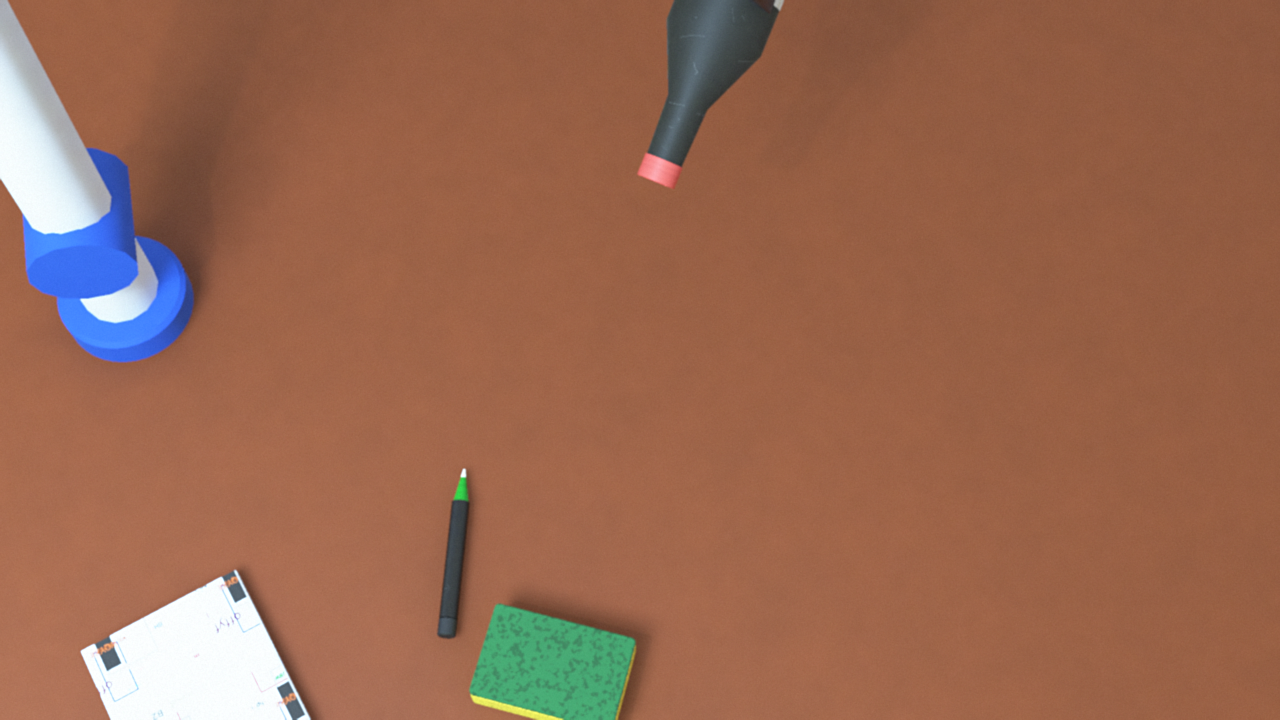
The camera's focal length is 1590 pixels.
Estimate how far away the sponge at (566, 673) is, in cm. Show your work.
True size ≈ 11.6 cm
Opposite edges: (481, 651), (625, 689)
Apparent size = √((625 − 481)² + (689 − 651)²) = 149 px
Distance = focal length × true size ÷ apparent size = 1590 × 11.6 ÷ 149 = 123.8 cm
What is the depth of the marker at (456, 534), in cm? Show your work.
True size ≈ 14.3 cm
Opposite edges: (446, 638), (464, 469)
Apparent size = √((464 − 446)² + (638 − 469)²) = 170 px
Distance = focal length × true size ÷ apparent size = 1590 × 14.3 ÷ 170 = 133.7 cm
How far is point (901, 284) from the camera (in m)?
1.410
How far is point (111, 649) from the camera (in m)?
1.253
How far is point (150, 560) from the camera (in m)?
1.299
